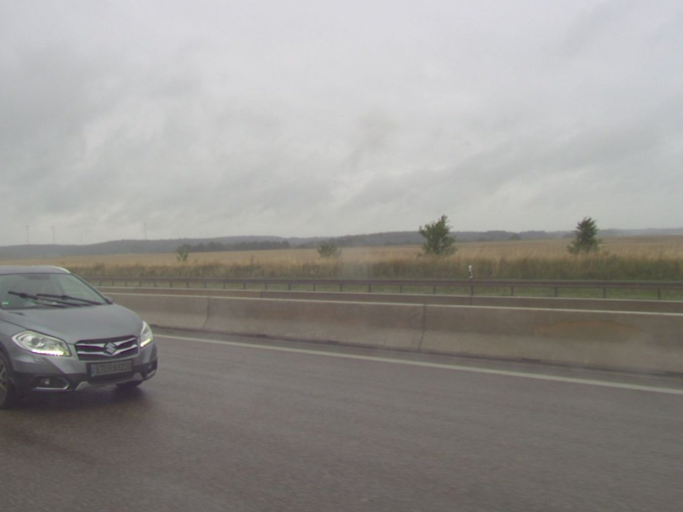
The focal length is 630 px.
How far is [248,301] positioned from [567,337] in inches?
278

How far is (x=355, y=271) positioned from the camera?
127ft

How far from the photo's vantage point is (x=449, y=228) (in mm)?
42483

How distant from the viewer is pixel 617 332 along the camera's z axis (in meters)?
9.42

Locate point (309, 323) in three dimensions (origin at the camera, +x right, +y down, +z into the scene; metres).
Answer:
(-0.68, 1.35, 13.01)

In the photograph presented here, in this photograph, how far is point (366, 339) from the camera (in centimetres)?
1198

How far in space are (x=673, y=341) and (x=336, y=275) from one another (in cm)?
3077

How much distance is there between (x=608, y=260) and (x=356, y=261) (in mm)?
14816

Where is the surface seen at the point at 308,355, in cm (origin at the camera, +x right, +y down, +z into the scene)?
(-60, 175, 1131)

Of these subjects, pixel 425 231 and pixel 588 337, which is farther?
pixel 425 231

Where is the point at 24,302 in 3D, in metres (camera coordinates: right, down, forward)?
(-4.53, 0.65, 8.70)

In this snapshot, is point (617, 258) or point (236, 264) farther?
point (236, 264)

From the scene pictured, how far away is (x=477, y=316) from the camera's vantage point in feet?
35.2

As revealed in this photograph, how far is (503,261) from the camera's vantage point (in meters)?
33.7

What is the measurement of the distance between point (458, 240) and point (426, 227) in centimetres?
238

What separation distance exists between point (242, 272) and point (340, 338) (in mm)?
33575

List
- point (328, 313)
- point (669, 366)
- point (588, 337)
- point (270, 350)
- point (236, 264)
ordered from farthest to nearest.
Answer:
point (236, 264), point (328, 313), point (270, 350), point (588, 337), point (669, 366)

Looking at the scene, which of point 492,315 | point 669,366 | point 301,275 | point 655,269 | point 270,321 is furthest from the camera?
point 301,275

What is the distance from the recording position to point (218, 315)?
1475cm

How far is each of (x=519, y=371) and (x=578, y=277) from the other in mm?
21998

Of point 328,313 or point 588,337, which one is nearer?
point 588,337

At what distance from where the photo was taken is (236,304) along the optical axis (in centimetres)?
1439

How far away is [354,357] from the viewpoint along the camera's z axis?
10.6 metres
